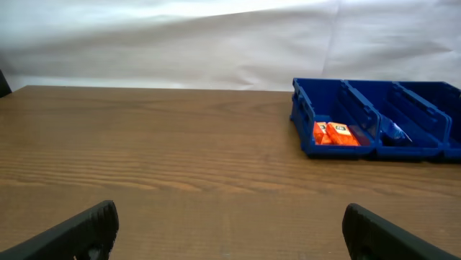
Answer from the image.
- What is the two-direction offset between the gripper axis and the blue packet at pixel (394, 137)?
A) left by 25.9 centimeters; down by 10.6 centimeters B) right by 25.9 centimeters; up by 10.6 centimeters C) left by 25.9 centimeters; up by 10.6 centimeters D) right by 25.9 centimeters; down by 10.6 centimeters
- D
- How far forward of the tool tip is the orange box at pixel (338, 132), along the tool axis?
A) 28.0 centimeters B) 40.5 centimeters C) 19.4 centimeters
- A
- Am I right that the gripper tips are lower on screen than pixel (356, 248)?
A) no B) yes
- A
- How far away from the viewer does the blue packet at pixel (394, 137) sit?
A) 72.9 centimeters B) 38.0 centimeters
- B
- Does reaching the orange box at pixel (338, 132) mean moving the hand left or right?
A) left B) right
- B
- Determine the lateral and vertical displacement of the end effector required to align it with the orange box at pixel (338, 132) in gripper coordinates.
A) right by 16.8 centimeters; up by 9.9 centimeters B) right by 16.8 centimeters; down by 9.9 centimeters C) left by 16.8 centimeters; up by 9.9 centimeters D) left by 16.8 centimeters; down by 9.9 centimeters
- B
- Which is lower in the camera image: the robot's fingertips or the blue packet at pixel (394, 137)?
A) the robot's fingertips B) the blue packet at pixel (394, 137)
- A
